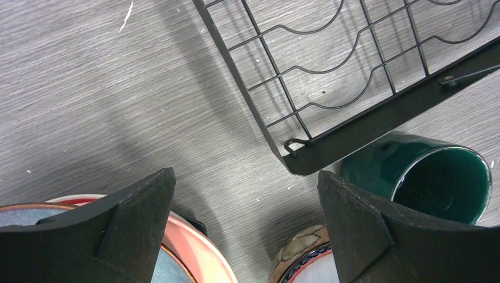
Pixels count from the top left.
Tell me the sideways offset of the dish rack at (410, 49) relative to the end effector. (Unit: cm)
Right by 16.2 centimetres
How far in front of the end effector tip, along its axis, is the dish rack in cm?
14.8 centimetres
